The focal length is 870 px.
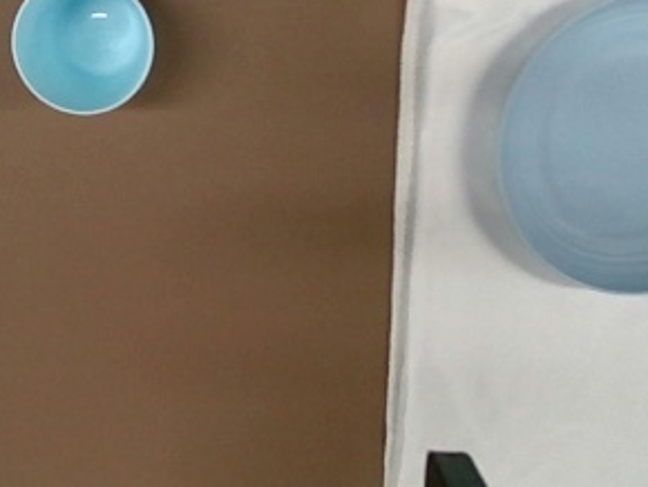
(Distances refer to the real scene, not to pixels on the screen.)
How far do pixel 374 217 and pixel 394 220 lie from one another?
14 millimetres

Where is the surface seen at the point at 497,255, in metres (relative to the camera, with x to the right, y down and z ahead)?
(0.115, 0.007, 0.603)

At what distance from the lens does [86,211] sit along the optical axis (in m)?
0.559

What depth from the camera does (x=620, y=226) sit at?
600 millimetres

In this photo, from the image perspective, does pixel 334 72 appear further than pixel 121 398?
No

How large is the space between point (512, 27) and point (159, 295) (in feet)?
0.949

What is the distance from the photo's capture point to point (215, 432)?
0.619 m

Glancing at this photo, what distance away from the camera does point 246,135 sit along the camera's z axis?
559 mm

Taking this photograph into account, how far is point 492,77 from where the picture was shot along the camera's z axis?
1.854ft

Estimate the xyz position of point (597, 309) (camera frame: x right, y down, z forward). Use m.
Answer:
(0.186, 0.044, 0.625)

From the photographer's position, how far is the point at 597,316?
2.054 feet

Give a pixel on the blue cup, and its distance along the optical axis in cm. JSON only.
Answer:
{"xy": [86, 41], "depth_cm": 52.1}

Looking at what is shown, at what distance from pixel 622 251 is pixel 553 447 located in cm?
15.4

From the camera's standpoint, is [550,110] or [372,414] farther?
[372,414]

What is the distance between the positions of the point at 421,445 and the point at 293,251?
17.2 centimetres

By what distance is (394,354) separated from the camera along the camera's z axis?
0.617 m

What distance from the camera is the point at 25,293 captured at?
1.871ft

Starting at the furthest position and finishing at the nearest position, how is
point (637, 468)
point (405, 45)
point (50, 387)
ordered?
point (637, 468), point (50, 387), point (405, 45)
